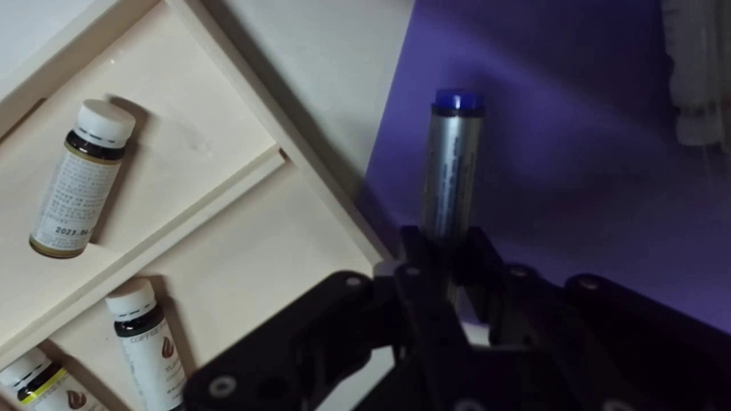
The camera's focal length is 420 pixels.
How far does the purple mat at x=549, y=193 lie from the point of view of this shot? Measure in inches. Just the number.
8.8
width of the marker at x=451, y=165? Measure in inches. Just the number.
0.7
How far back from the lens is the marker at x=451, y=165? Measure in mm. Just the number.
152
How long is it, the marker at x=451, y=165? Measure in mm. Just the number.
59
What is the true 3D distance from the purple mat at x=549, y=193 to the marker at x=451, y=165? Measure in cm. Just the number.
9.7
